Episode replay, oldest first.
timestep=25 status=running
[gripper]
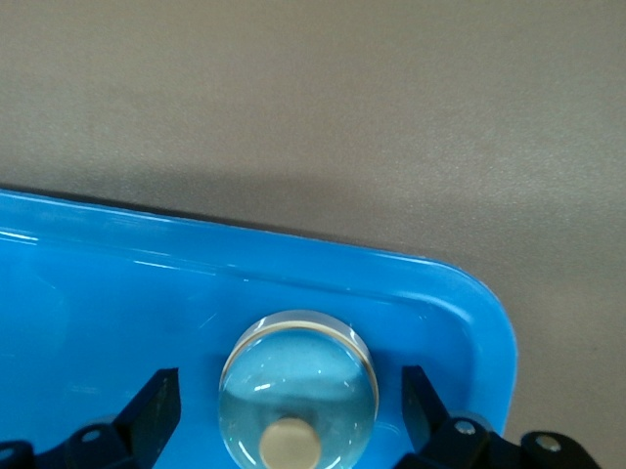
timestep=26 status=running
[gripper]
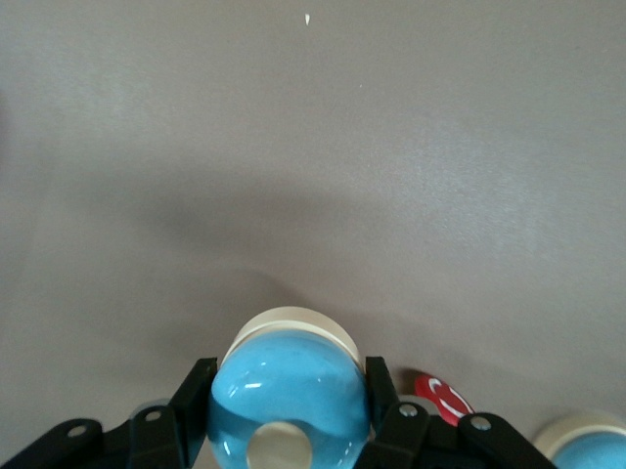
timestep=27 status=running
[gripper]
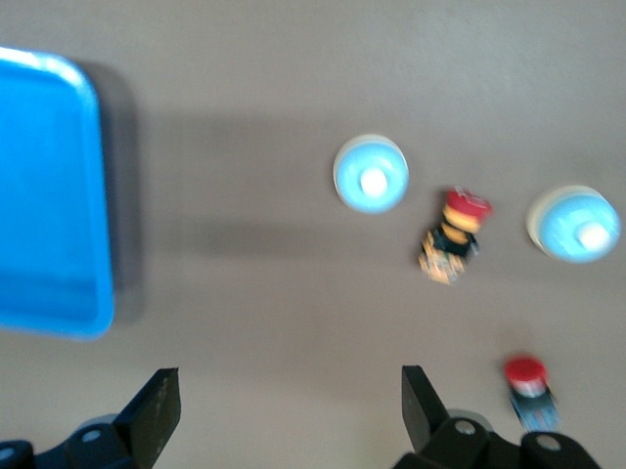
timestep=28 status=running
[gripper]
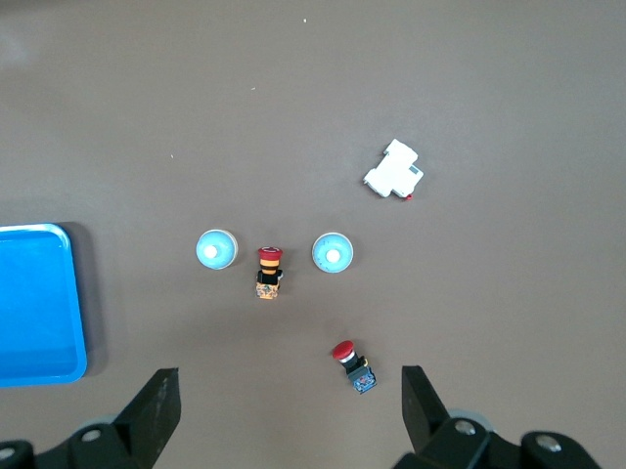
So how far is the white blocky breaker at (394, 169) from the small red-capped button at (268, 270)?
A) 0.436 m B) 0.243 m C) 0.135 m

B) 0.243 m

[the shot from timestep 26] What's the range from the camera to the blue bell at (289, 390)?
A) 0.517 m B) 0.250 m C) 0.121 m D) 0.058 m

C) 0.121 m

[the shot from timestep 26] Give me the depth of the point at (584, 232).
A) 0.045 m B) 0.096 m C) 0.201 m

C) 0.201 m

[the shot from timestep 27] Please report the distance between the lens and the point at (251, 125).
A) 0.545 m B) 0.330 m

B) 0.330 m

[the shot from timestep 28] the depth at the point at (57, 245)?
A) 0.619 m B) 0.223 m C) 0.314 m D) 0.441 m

A) 0.619 m

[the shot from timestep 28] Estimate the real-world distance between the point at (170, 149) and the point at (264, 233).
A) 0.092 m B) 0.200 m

B) 0.200 m

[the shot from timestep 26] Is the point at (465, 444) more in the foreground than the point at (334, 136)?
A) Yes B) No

A) Yes

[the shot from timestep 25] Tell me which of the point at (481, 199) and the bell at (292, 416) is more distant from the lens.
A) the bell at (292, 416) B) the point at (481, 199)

B) the point at (481, 199)

